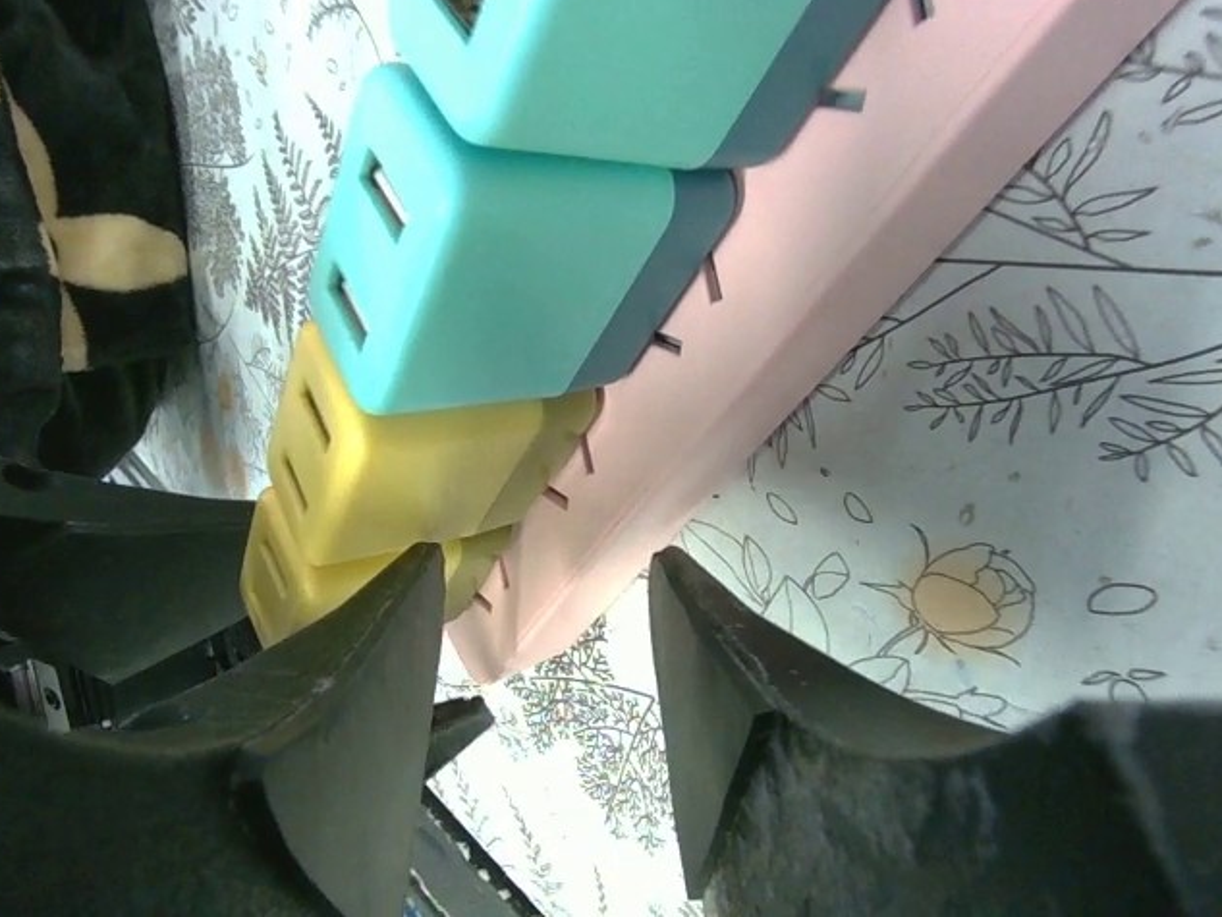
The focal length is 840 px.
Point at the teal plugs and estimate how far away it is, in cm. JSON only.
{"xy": [497, 261], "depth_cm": 9.5}
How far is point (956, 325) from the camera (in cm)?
12.1
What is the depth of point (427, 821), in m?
0.303
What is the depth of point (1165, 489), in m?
0.104
